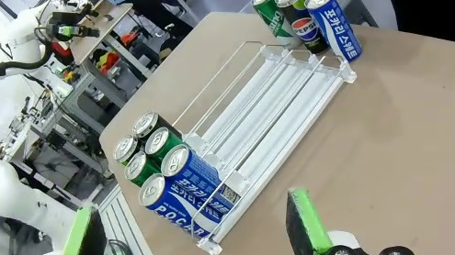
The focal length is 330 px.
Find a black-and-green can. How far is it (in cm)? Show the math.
Location: (164, 139)
Edge pixels: (148, 156), (173, 133)
Size in the image = √((173 - 148)² + (156 - 133)²) = 34 px
Real size ≈ 5.4 cm
Distance = focal length · real size / size in the image = 330 · 5.4 / 34 = 52.4 cm
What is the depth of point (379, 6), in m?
1.923
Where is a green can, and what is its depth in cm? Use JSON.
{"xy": [264, 2], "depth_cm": 62.2}
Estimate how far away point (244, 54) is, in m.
0.808
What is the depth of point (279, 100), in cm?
61.4
